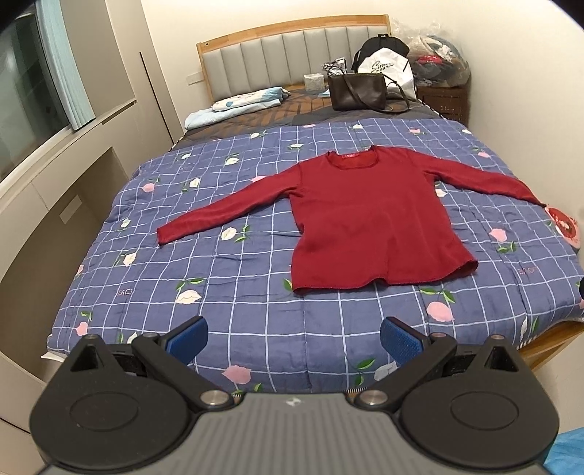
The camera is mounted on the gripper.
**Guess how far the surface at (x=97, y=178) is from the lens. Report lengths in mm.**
1516

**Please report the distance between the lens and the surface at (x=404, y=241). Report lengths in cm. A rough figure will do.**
54

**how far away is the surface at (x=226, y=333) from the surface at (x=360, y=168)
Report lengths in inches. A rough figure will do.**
24

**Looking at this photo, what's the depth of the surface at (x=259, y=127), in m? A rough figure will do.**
1.29

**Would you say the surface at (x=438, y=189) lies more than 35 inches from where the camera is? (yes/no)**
no

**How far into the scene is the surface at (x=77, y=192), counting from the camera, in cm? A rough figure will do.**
157

